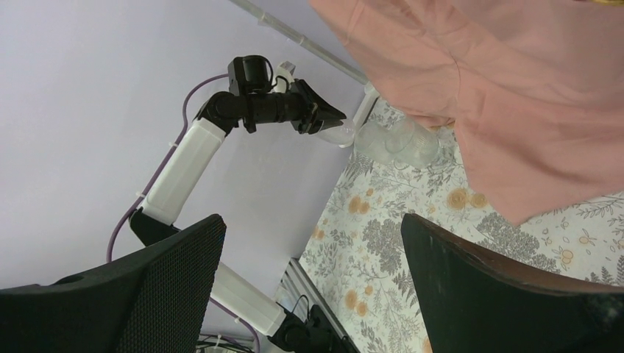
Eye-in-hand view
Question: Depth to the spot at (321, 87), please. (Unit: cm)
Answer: 83.1 cm

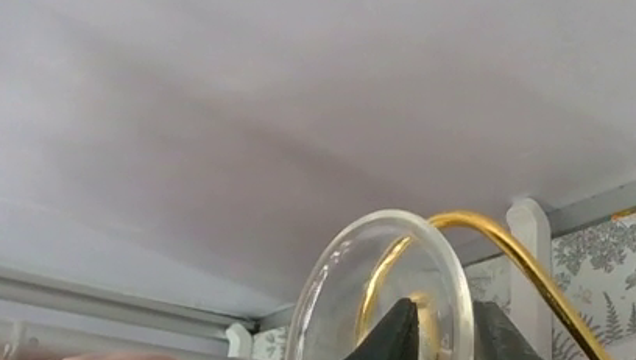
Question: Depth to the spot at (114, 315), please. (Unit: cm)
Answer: 87.3 cm

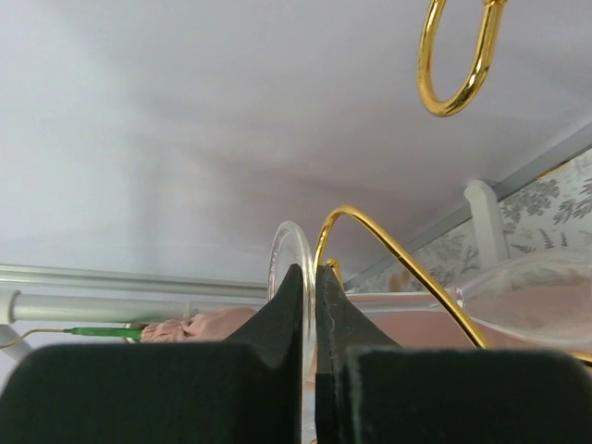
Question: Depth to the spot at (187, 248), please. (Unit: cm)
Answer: 70.6 cm

